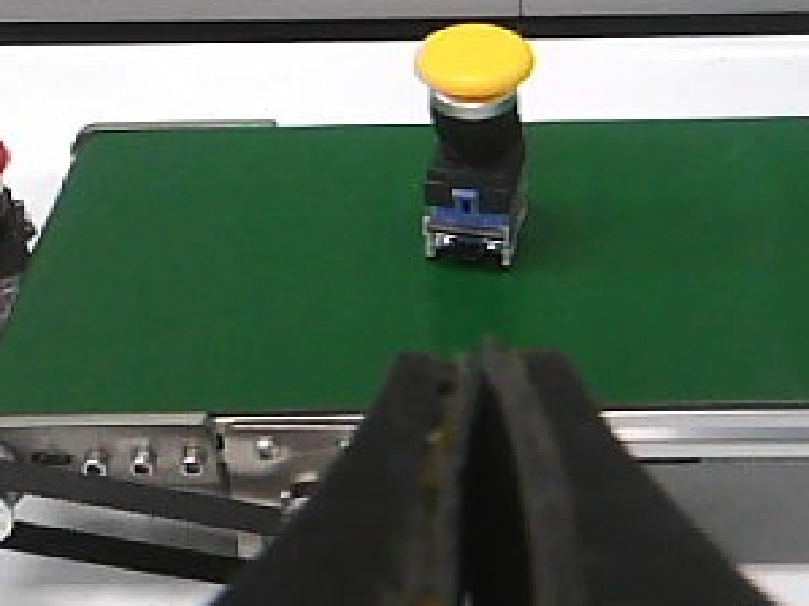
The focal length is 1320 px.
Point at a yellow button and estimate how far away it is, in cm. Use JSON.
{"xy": [469, 60], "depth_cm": 41.4}
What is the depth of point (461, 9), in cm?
70.6
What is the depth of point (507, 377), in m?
0.111
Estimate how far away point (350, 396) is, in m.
0.402
